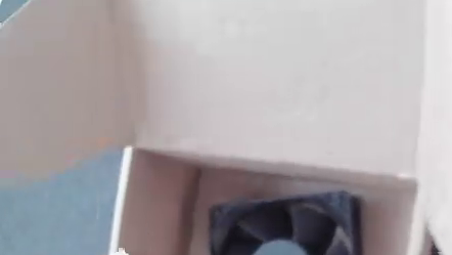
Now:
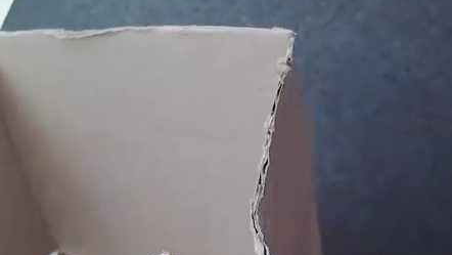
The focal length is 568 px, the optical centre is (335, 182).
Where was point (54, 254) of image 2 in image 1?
[129, 148]
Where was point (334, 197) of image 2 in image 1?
hidden
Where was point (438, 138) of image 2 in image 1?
hidden
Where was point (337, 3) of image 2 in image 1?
out of view
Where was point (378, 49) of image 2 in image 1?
out of view
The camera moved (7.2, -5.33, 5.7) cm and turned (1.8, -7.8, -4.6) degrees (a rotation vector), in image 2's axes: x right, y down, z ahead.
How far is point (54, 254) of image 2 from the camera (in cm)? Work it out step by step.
Same point in image 1: (129, 148)
Lens distortion: too large to triangulate
Estimated depth ≈ 26.1 cm
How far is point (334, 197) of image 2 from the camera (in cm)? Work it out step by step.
Same point in image 1: hidden, so can't triangulate
Estimated depth ≈ 31.3 cm
